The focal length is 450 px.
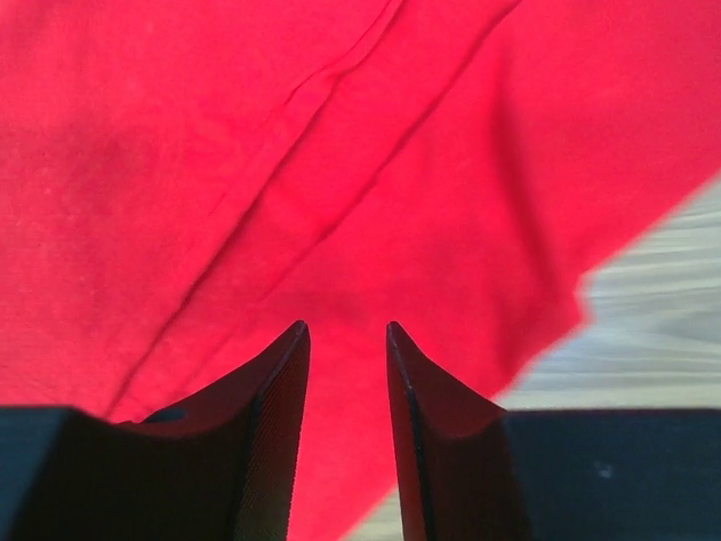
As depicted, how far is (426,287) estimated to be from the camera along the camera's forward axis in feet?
0.620

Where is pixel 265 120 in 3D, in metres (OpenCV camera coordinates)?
(-0.037, -0.058, 0.174)

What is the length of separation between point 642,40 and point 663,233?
77 millimetres

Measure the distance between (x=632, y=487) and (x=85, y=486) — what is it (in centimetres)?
4.2

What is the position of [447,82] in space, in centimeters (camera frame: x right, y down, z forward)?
(3.3, -7.2, 17.1)

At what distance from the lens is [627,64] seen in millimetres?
165

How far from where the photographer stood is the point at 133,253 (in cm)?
18.4

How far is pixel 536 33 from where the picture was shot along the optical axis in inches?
6.45

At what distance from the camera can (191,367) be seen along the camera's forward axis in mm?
198

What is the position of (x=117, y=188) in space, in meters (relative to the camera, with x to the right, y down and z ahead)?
(-0.097, -0.033, 0.178)

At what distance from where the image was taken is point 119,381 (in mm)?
200

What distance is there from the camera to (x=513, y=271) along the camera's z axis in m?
0.188

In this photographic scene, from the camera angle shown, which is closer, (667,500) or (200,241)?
(667,500)

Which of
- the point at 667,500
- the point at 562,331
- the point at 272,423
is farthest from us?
the point at 562,331

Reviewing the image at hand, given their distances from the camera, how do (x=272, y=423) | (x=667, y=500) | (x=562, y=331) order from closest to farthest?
(x=667, y=500) → (x=272, y=423) → (x=562, y=331)

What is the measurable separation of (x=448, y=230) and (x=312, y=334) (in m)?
0.073

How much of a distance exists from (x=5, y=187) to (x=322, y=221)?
0.128 meters

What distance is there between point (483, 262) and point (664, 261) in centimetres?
8.0

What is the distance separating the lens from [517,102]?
170 mm

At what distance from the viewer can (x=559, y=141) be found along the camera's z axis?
0.173 meters

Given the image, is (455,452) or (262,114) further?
(262,114)

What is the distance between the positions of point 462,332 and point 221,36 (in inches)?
5.96

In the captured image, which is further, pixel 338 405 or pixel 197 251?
pixel 338 405
